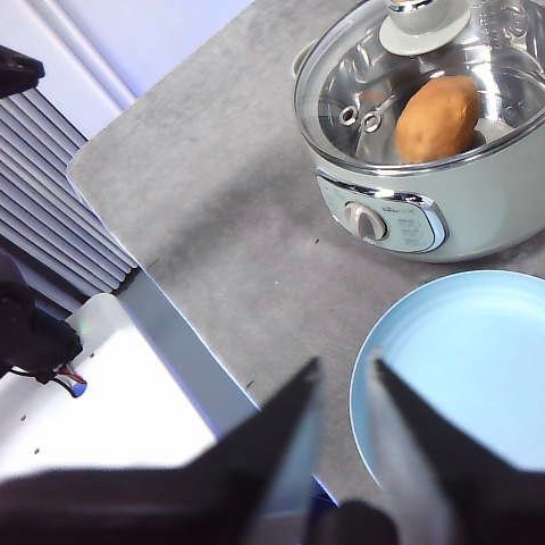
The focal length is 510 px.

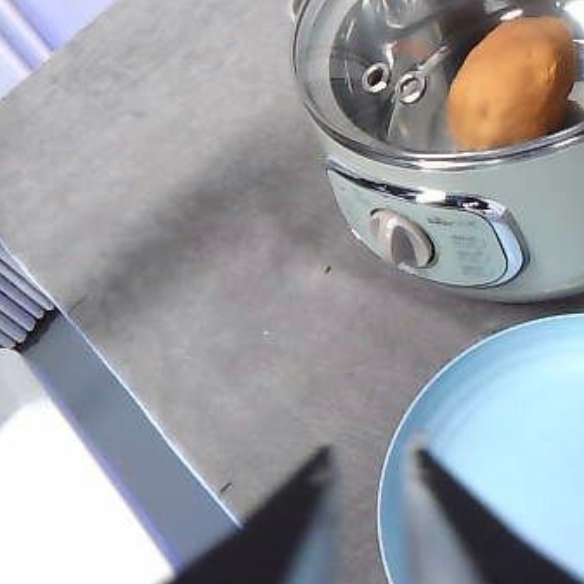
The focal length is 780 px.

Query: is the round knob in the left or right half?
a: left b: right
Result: b
